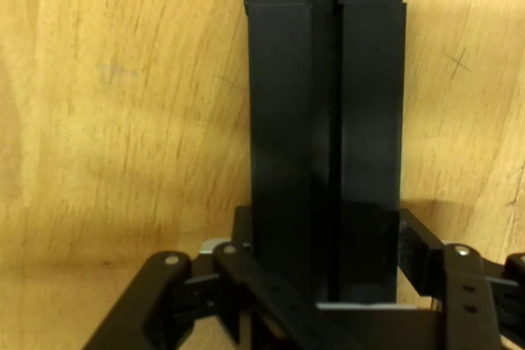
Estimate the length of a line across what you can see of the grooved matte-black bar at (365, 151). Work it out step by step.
Physical size ~ 2.4 cm
Edge pixels: (341, 151), (400, 151)
Apparent size = 400 - 341 = 59 px
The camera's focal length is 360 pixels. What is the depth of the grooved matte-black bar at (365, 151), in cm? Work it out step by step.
Distance = focal length * physical size / apparent size = 360 * 2.4 / 59 = 14.6 cm
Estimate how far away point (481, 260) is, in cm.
11.7
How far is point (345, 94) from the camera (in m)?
0.14
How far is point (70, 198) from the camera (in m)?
0.17
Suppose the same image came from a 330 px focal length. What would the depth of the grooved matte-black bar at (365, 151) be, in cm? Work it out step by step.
Distance = focal length * physical size / apparent size = 330 * 2.4 / 59 = 13.4 cm
